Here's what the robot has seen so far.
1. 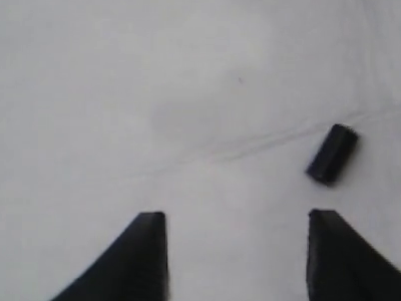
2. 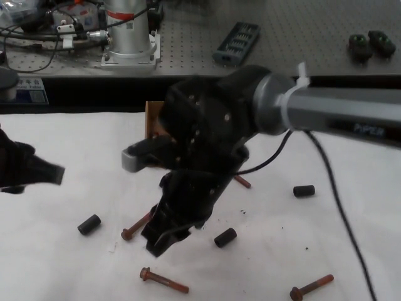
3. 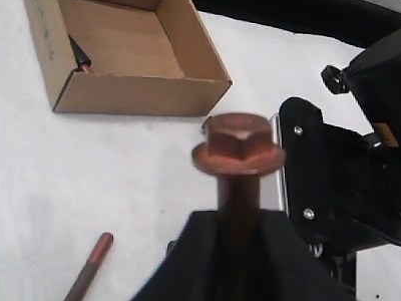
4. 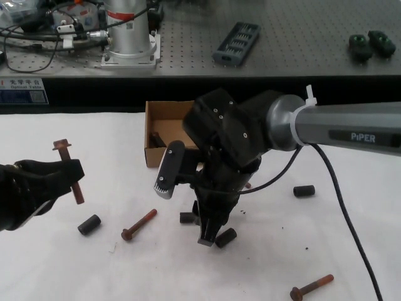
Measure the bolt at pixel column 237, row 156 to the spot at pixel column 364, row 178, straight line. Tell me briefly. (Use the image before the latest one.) Somewhere around 185 mm.
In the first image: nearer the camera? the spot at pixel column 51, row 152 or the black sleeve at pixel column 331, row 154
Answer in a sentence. It looks like the black sleeve at pixel column 331, row 154 is nearer.
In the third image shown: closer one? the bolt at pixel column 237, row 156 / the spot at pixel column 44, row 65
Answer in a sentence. The bolt at pixel column 237, row 156 is closer.
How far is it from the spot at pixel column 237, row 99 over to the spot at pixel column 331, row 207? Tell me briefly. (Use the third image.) Around 285 mm, point to point.
